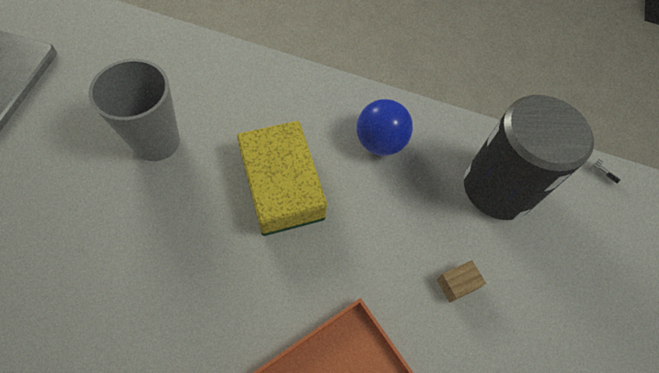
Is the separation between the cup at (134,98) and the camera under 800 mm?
yes

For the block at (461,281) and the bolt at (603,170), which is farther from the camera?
the bolt

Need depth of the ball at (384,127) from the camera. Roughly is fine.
around 428 mm

